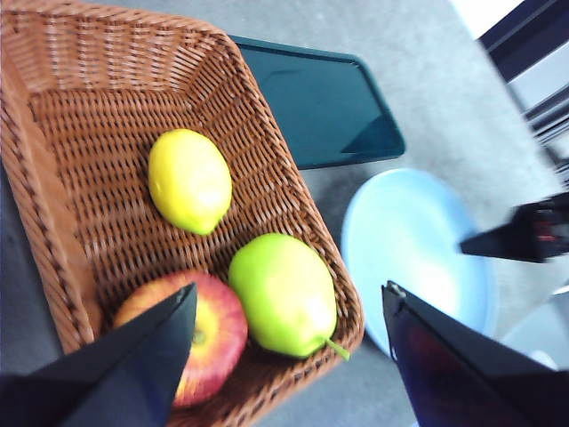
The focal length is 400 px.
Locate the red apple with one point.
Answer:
[200,334]

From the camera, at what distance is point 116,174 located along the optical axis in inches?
11.89

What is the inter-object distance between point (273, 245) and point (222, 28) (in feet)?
0.97

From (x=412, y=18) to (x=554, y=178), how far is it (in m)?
0.45

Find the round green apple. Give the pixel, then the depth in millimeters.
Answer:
[284, 294], 255 millimeters

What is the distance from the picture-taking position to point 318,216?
0.33 meters

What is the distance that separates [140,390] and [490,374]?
0.07 m

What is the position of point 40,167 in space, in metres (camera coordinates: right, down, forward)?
(-0.146, -0.027, 0.236)

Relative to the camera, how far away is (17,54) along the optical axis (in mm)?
266

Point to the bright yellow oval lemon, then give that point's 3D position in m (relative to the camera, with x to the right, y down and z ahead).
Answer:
(188, 181), at (-0.069, -0.022, 0.273)

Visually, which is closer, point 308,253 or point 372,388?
point 308,253

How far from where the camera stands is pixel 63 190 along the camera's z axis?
10.77 inches

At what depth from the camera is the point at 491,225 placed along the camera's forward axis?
0.62 meters

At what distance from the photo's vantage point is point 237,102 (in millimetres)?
353

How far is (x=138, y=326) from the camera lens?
0.09 meters

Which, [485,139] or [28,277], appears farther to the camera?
[485,139]

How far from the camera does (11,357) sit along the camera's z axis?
0.23 metres

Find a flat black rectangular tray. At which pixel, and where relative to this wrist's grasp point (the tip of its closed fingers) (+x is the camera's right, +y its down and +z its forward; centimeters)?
(324, 107), offset (4.2, -15.9, 36.6)

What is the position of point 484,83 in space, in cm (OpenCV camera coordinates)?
(41.0, -27.9, 86.3)

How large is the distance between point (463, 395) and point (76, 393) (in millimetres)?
66

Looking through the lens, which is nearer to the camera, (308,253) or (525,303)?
(308,253)
